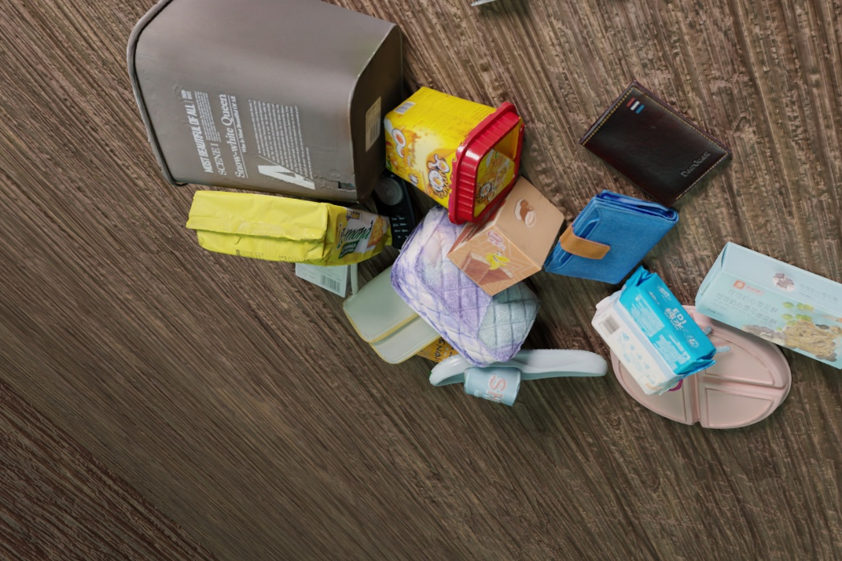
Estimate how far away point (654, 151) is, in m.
0.718
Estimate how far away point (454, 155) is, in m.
0.723
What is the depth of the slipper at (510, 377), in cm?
99.1
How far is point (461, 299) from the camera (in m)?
0.871
